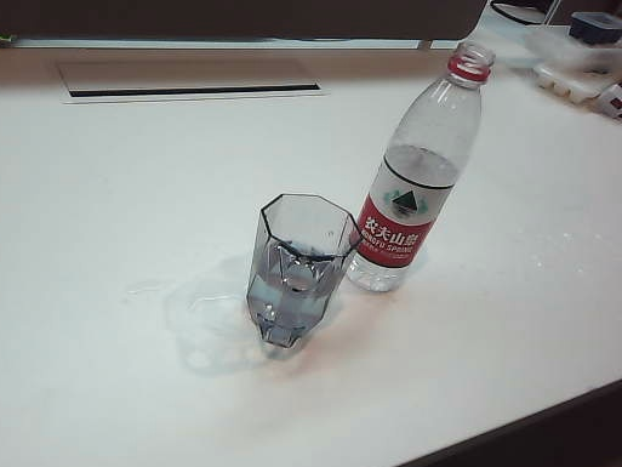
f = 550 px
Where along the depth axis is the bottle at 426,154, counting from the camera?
441 millimetres

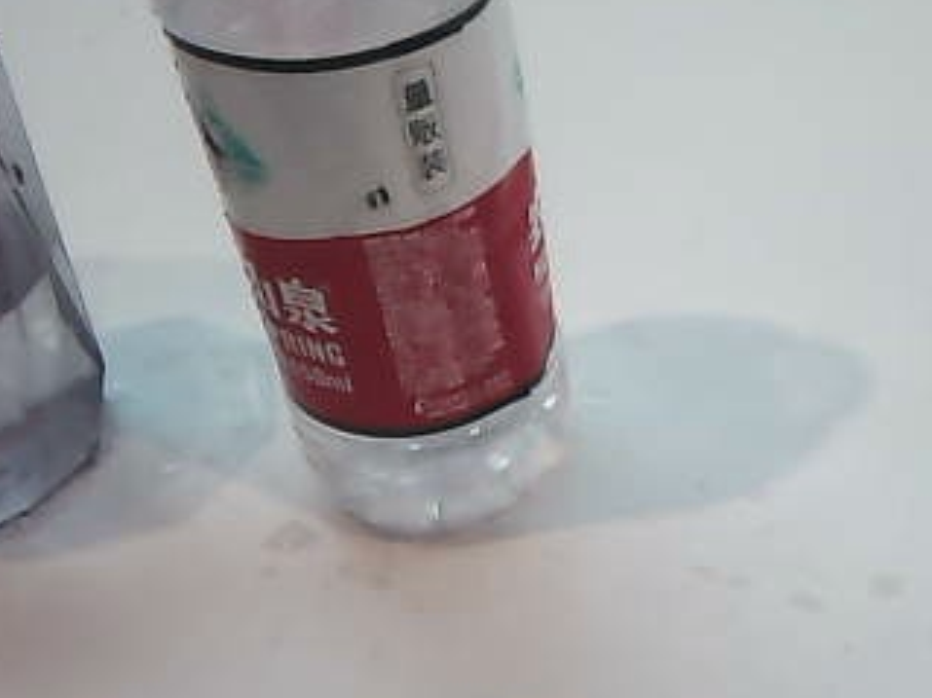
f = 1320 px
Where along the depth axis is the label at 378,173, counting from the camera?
240 millimetres

